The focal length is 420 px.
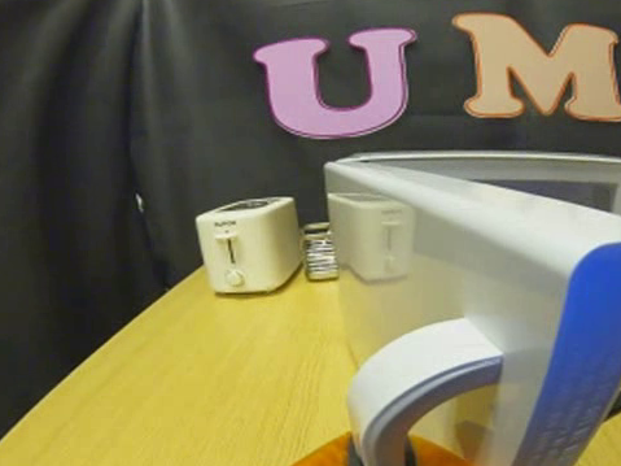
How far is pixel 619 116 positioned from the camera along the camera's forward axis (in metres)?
0.665

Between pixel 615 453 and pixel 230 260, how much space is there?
0.562 metres

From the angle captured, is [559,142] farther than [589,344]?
Yes

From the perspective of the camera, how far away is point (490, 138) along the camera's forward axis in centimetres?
73.6

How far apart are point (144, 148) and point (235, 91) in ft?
0.778

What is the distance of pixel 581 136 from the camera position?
27.39 inches

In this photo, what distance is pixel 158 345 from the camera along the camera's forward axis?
476 millimetres

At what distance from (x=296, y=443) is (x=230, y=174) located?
0.661 m

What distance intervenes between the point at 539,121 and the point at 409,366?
79.8 centimetres

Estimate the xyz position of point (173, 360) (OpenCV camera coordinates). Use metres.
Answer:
(-0.162, 0.157, 0.434)

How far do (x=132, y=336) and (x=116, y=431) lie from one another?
22.6cm

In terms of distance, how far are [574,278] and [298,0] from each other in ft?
2.793

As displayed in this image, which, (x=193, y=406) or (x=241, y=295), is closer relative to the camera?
(x=193, y=406)

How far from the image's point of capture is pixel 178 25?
0.756m

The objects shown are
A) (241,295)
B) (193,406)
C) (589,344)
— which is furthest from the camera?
(241,295)

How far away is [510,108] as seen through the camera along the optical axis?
0.712 meters

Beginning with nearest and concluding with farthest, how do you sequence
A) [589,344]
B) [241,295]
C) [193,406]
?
1. [589,344]
2. [193,406]
3. [241,295]

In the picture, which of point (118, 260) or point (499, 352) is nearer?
point (499, 352)

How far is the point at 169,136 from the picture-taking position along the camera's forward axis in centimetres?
82.7

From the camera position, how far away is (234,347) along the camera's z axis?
455mm

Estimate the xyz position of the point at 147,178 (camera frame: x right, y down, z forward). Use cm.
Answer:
(-36.1, -14.4, 85.8)

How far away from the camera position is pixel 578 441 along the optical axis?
86 mm

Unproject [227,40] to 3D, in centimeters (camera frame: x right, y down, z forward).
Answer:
(-18.5, -44.9, 75.8)
